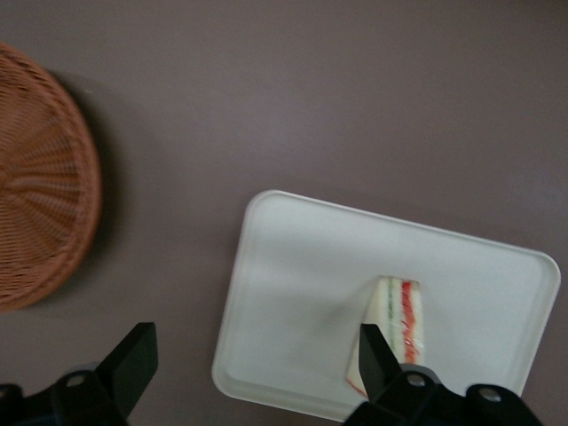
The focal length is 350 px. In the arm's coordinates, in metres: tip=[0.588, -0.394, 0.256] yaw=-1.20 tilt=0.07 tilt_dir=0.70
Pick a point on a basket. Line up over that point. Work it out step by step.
Basket: pixel (35, 177)
Spot straight below the gripper: (280, 241)
Gap right in the picture ~ -0.280 m
Gap up in the picture ~ 0.079 m
Picture right, in the arm's axes = (cos(yaw), sin(yaw)) = (cos(-1.20), sin(-1.20)) = (0.362, -0.932)
Picture up, in the arm's axes = (-sin(yaw), cos(yaw)) = (0.932, 0.362)
Move = gap right * picture right + gap up * picture up = -0.280 * (0.362, -0.932) + 0.079 * (0.932, 0.362) = (-0.028, 0.290) m
New position = tip + move = (0.588, -0.394) + (-0.028, 0.290) = (0.560, -0.104) m
Distance to move = sqrt((-0.028)**2 + 0.290**2) = 0.291 m
Lined up before moving (within 0.02 m)? 0.291 >= 0.02, so no
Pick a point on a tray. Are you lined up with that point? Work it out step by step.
Tray: pixel (302, 266)
Spot straight below the gripper: (280, 241)
Gap right in the picture ~ 0.025 m
Gap up in the picture ~ -0.031 m
Picture right, in the arm's axes = (cos(yaw), sin(yaw)) = (cos(-1.20), sin(-1.20)) = (0.362, -0.932)
Picture up, in the arm's axes = (-sin(yaw), cos(yaw)) = (0.932, 0.362)
Move = gap right * picture right + gap up * picture up = 0.025 * (0.362, -0.932) + (-0.031) * (0.932, 0.362) = (-0.020, -0.035) m
New position = tip + move = (0.588, -0.394) + (-0.020, -0.035) = (0.568, -0.429) m
Distance to move = sqrt((-0.020)**2 + (-0.035)**2) = 0.040 m
Lined up (within 0.02 m)? 0.040 >= 0.02, so no
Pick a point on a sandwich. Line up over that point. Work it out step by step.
Sandwich: pixel (399, 319)
Spot straight below the gripper: (280, 241)
Gap right in the picture ~ 0.134 m
Gap up in the picture ~ -0.085 m
Picture right, in the arm's axes = (cos(yaw), sin(yaw)) = (cos(-1.20), sin(-1.20)) = (0.362, -0.932)
Picture up, in the arm's axes = (-sin(yaw), cos(yaw)) = (0.932, 0.362)
Move = gap right * picture right + gap up * picture up = 0.134 * (0.362, -0.932) + (-0.085) * (0.932, 0.362) = (-0.031, -0.156) m
New position = tip + move = (0.588, -0.394) + (-0.031, -0.156) = (0.557, -0.550) m
Distance to move = sqrt((-0.031)**2 + (-0.156)**2) = 0.159 m
Lined up before moving (within 0.02 m)? 0.159 >= 0.02, so no
